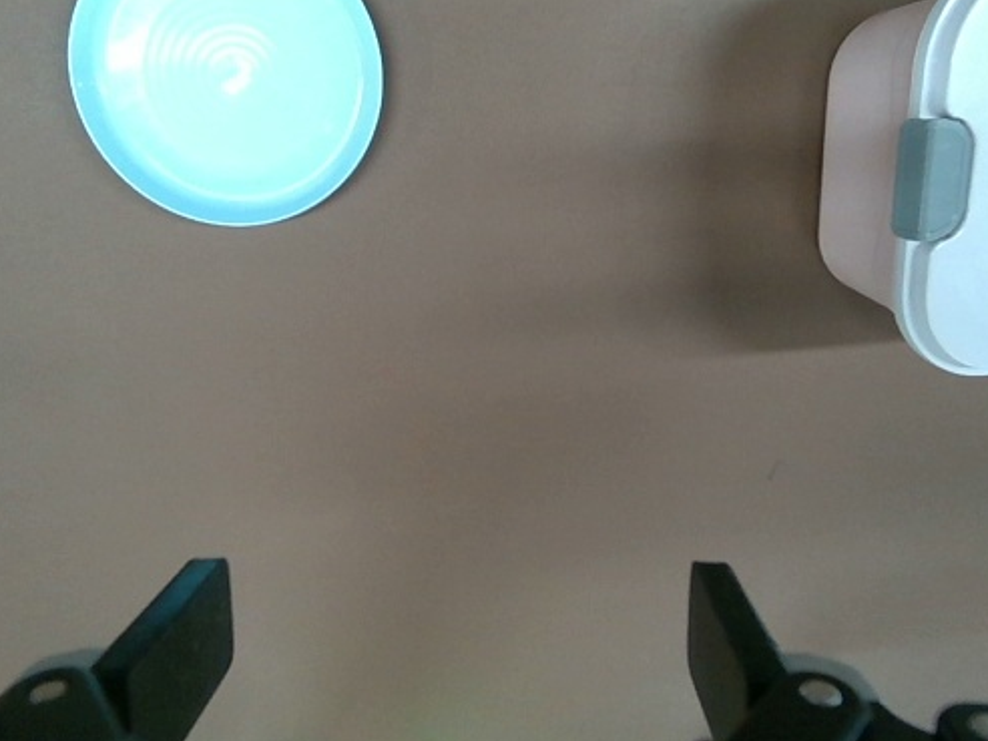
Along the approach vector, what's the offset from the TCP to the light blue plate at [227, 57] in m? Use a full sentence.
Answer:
Ignoring sideways offset, the light blue plate at [227, 57] is ahead of the fingertips along the gripper's axis by 0.337 metres.
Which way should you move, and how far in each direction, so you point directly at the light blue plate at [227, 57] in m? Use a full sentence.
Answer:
The sideways and vertical offset from the gripper's axis to the light blue plate at [227, 57] is 0.165 metres left and 0.192 metres up.
